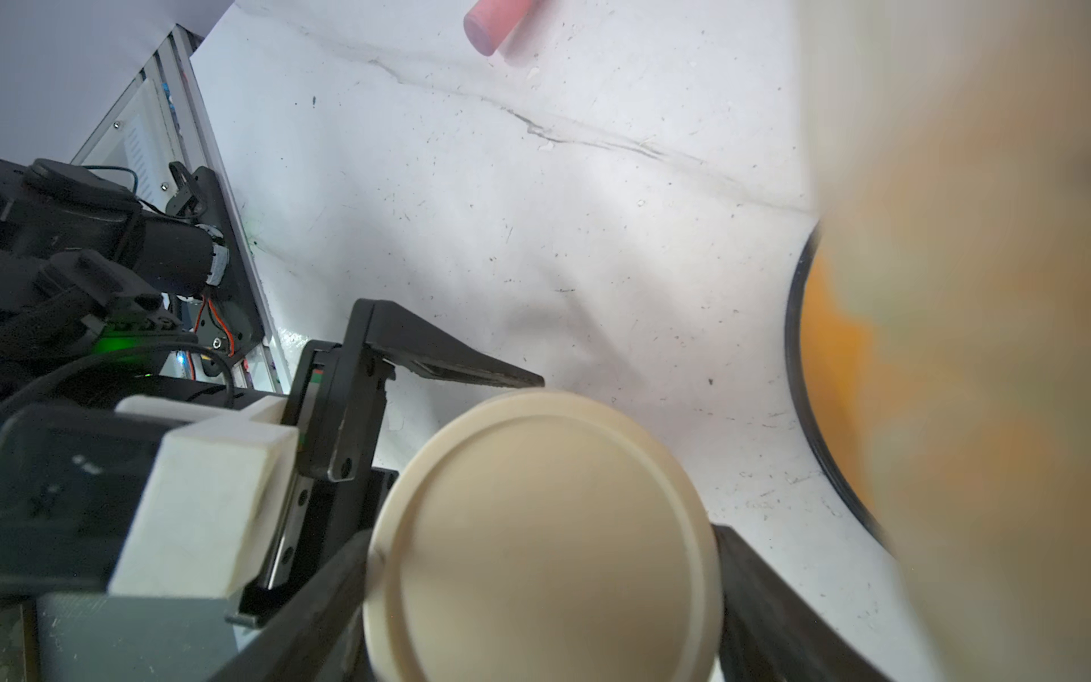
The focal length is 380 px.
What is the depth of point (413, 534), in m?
0.09
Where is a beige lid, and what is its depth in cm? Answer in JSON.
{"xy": [543, 566], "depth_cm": 8.6}
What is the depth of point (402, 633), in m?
0.08
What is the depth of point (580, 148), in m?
0.25
